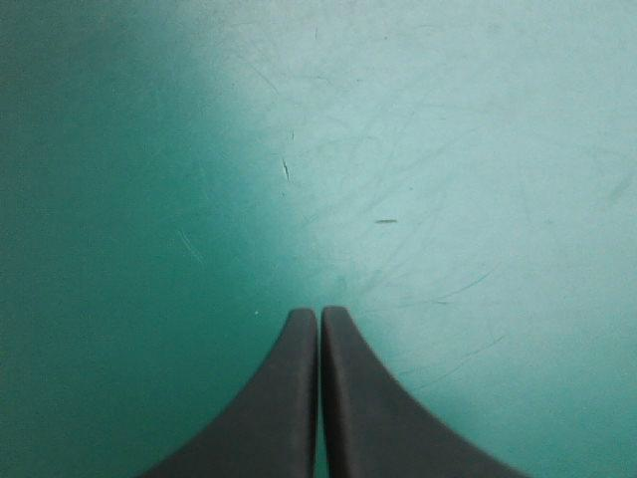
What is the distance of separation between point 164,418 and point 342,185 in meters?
0.117

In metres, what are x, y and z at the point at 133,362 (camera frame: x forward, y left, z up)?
(0.199, 0.072, -0.059)

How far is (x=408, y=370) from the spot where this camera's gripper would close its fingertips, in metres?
0.086

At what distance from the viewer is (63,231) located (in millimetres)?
213

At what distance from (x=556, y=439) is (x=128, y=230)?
0.187 metres

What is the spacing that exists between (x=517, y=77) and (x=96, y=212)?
0.631ft

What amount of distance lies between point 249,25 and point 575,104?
0.150 meters

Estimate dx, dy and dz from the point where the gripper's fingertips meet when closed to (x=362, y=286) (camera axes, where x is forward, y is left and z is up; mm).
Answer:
(81, -18, 2)

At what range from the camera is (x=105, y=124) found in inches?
8.78

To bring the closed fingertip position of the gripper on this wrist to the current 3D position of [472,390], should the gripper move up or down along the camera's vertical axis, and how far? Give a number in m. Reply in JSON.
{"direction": "down", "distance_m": 0.036}

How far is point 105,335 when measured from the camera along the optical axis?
0.661 feet

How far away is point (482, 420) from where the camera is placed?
0.612 ft

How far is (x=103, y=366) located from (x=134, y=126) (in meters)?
0.103

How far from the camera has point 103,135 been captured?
22.4 centimetres

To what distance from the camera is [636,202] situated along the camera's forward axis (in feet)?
0.661

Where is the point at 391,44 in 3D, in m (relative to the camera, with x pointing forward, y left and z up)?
(0.225, -0.035, 0.078)

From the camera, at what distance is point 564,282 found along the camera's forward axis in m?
0.196

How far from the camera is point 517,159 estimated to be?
0.684 ft

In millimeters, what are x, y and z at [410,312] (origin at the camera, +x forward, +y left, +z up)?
(197, -38, -39)

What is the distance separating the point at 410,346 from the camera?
7.68 inches

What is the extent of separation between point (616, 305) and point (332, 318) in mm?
142

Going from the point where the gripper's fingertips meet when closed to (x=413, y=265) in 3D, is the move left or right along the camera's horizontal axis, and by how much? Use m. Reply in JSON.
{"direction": "right", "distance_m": 0.039}
